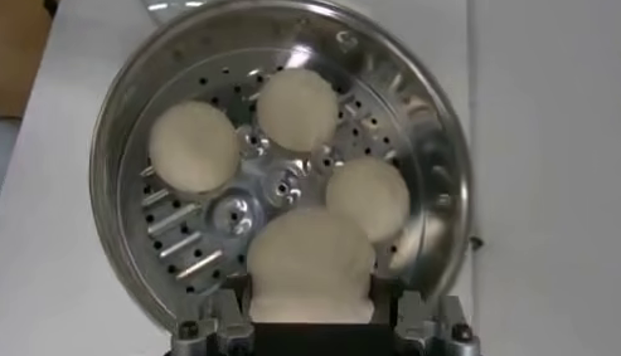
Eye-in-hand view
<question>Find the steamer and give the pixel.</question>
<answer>(125, 117)</answer>
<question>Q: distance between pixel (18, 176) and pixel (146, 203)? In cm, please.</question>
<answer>Roughly 23.1 cm.</answer>
